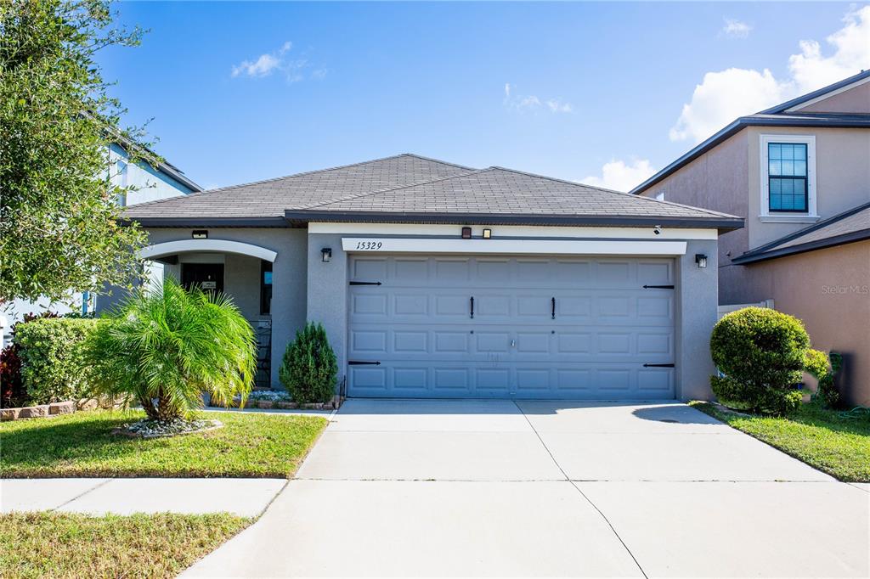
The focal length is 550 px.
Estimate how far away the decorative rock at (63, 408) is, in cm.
762.1
